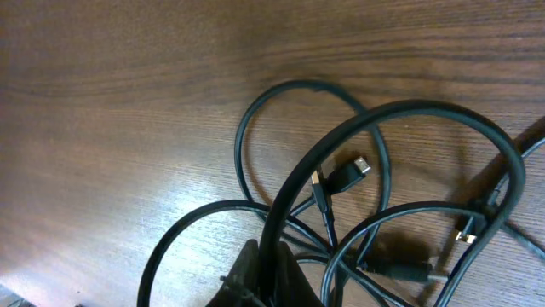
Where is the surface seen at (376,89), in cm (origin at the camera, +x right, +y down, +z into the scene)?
(6.7, -4.0, 17.4)

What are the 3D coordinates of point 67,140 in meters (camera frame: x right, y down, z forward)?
(-0.256, -0.016, 0.347)

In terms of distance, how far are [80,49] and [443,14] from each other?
1.102ft

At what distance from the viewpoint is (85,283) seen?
41.2 centimetres

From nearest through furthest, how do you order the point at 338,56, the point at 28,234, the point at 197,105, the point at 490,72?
the point at 490,72 < the point at 338,56 < the point at 197,105 < the point at 28,234

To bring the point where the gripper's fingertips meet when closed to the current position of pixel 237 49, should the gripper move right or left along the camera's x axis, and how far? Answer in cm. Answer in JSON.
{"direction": "left", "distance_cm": 2.5}

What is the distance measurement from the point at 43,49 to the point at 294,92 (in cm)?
32.6

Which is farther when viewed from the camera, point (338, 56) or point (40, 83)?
point (40, 83)

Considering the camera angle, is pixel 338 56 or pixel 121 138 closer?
pixel 338 56

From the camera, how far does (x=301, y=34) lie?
18.7 cm

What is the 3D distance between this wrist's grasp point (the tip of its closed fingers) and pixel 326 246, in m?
0.13

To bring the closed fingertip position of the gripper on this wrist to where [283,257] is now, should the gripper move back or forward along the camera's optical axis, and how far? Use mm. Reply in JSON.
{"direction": "back", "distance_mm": 18}

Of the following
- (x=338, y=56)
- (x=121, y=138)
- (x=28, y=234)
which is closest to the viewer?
(x=338, y=56)

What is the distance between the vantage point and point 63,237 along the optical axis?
0.41 m

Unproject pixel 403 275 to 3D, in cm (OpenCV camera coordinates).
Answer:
(8.9, 8.2, 18.3)

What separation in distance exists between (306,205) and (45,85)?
0.36 m

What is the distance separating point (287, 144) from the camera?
0.689 feet

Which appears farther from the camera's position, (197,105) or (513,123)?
(197,105)

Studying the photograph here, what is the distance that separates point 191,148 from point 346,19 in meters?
0.17

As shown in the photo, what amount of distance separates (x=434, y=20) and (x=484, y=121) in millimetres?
61

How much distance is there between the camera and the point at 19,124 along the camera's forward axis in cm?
39.5

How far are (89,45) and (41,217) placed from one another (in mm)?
307

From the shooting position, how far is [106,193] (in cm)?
33.3

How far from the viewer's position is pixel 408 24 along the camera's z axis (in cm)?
15.9

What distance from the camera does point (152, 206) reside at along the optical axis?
299mm

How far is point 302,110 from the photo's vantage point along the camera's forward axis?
0.652 feet

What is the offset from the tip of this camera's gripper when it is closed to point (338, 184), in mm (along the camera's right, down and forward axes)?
(47, -13, 95)
